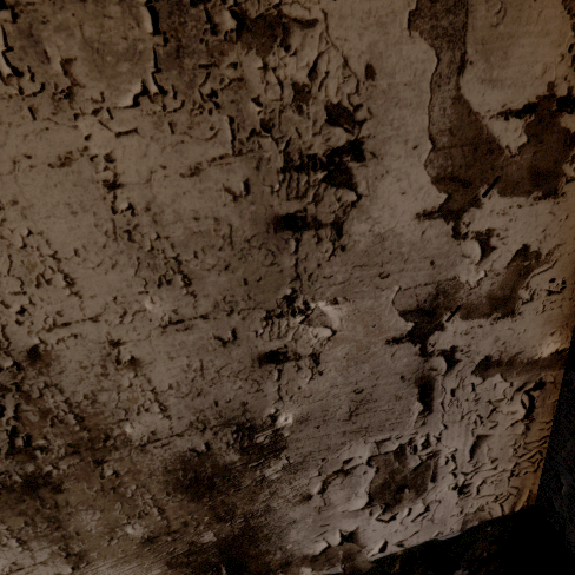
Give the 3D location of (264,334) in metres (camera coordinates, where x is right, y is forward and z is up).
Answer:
(-0.09, 1.43, -0.18)

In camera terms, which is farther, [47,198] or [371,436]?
[371,436]

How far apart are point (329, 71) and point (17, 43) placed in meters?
0.83

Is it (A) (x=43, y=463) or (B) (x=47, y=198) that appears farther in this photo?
(A) (x=43, y=463)

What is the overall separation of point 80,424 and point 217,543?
35.2 inches

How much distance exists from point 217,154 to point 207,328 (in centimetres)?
59

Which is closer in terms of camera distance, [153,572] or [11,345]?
[11,345]

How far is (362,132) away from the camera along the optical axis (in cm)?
125

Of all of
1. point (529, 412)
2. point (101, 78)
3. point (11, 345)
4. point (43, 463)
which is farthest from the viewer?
point (529, 412)

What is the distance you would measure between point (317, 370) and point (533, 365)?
112 centimetres

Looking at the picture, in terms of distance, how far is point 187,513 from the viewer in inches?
65.0

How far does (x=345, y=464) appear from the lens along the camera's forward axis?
1.77 metres

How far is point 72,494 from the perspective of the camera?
1.49 meters

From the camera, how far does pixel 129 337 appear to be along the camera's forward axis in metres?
1.32

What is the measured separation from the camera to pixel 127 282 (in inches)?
49.2

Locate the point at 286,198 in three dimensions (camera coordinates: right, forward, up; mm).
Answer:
(-1, 1269, 297)

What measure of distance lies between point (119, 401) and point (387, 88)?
4.67 ft

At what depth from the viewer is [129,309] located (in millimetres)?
1282

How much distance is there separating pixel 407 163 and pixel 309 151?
0.36 metres

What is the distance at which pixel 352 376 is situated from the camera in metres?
1.59

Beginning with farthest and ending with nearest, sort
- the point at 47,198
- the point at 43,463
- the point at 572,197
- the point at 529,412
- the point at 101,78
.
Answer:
the point at 529,412 → the point at 572,197 → the point at 43,463 → the point at 47,198 → the point at 101,78

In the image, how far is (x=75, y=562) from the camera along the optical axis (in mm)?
1607

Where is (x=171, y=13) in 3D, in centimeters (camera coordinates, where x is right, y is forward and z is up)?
(-31, 103, 73)
